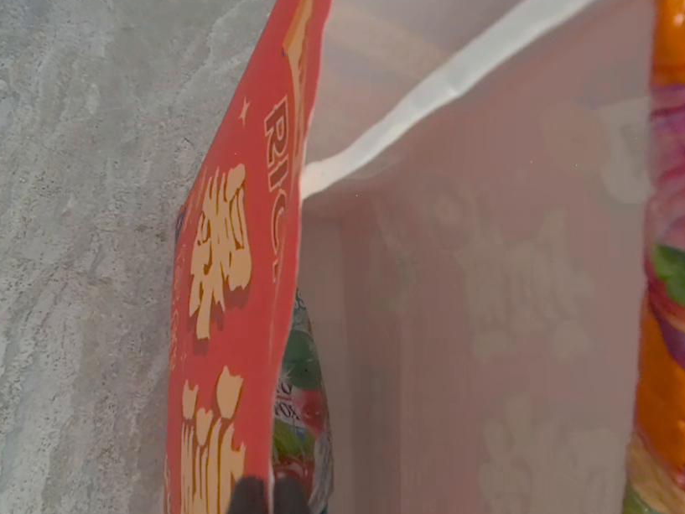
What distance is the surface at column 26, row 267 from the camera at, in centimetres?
31.4 centimetres
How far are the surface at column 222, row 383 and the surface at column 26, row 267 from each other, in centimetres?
25.1 centimetres
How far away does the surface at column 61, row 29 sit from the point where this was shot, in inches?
13.7 inches
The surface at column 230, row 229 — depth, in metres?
0.136 metres
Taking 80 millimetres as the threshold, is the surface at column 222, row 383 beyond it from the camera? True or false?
true
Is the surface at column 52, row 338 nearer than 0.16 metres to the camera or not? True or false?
false
